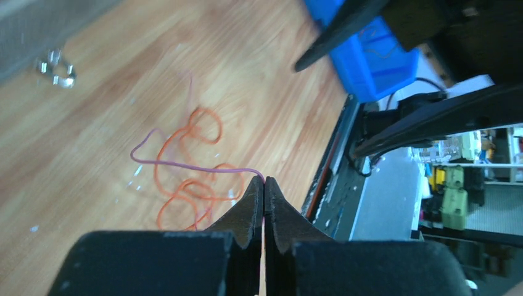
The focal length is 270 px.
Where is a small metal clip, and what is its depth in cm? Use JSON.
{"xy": [57, 60], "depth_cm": 16.9}
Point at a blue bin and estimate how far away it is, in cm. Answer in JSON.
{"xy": [362, 67], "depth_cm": 43.4}
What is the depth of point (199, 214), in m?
0.250
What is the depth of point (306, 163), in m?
0.392
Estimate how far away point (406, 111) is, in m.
0.464
